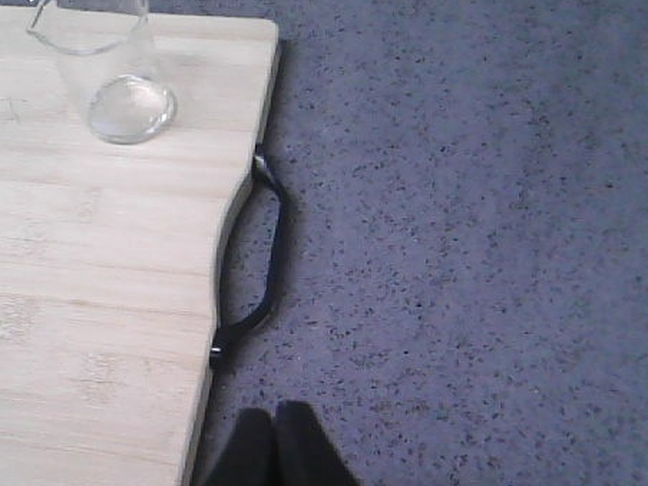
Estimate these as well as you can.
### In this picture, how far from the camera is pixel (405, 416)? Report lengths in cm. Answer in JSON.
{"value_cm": 28.0}

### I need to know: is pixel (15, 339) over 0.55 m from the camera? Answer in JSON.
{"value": false}

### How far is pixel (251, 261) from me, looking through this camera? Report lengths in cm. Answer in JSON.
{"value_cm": 32.0}

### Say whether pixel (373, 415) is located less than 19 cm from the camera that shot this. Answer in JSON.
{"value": false}

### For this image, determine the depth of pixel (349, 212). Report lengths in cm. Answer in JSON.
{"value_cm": 33.2}

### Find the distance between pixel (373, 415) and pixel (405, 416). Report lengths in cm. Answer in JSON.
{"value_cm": 1.2}

